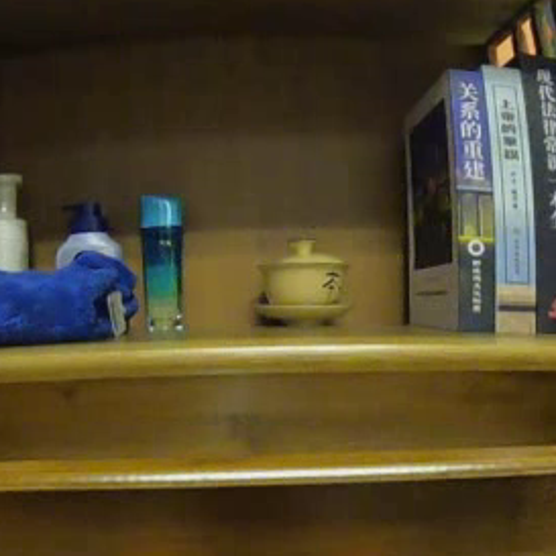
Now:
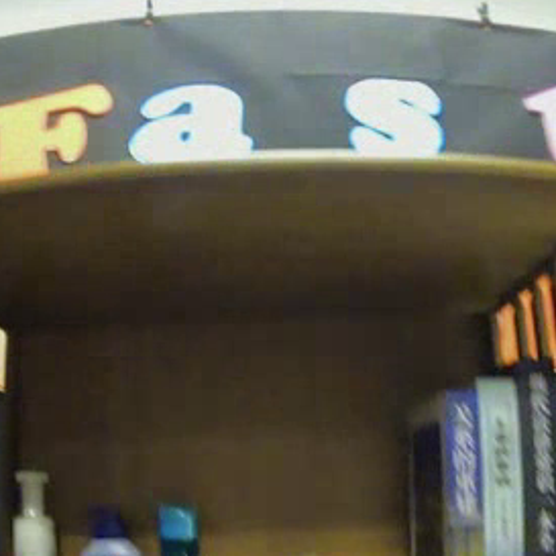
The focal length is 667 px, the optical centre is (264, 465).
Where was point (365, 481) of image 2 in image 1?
[358, 196]
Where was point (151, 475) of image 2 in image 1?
[131, 185]
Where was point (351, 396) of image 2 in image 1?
[343, 109]
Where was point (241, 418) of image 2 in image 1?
[227, 127]
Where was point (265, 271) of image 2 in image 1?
out of view
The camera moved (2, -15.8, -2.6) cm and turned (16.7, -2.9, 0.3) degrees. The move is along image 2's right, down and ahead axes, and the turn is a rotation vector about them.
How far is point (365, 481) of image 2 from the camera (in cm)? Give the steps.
Same point in image 1: (358, 196)
Lens distortion: too large to triangulate
Depth by eye ≈ 74.8 cm
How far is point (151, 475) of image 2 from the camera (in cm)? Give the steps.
Same point in image 1: (131, 185)
Lens distortion: too large to triangulate
Depth by eye ≈ 76.2 cm
